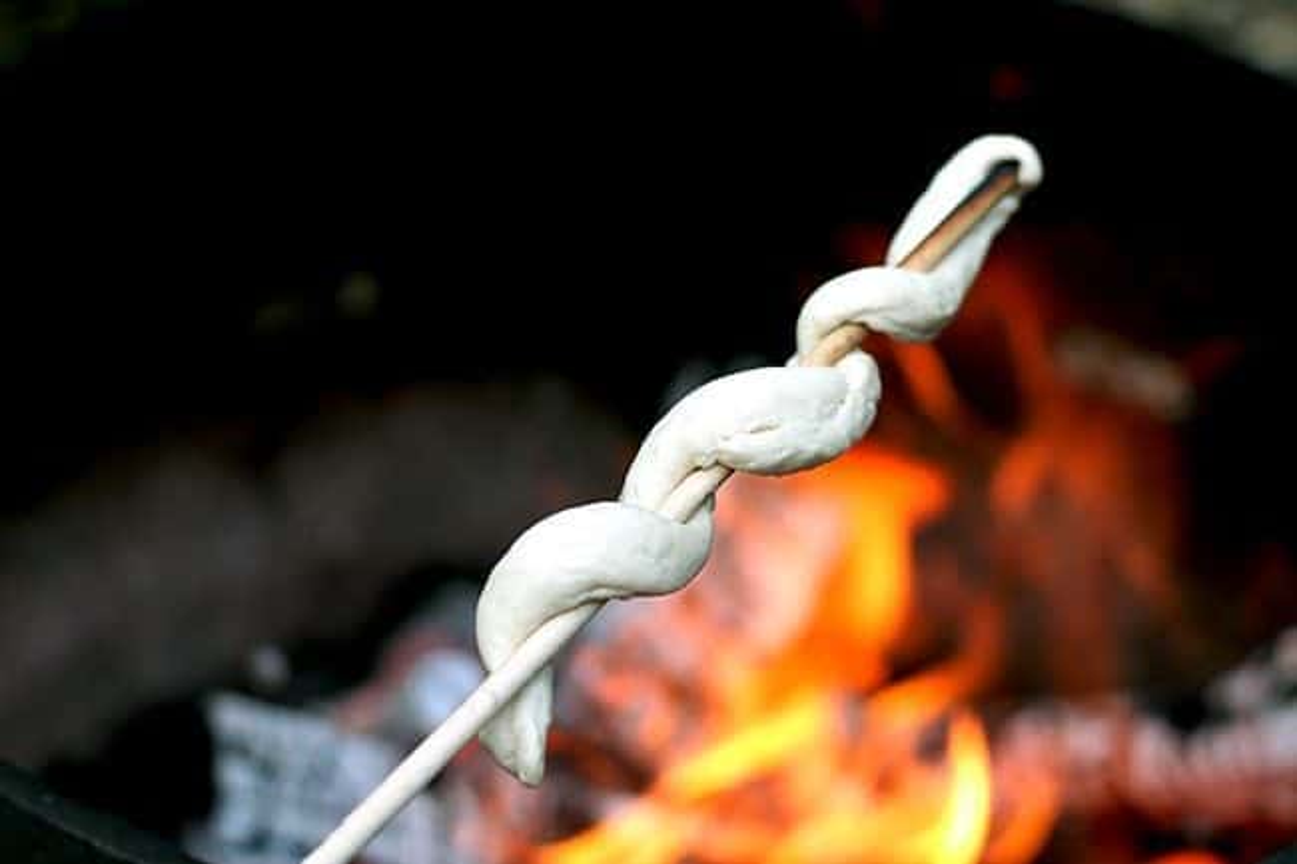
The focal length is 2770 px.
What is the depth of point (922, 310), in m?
0.618
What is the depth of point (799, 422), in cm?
59.6
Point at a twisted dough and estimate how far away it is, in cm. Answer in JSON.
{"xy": [735, 441], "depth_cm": 58.7}
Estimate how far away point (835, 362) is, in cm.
62.1
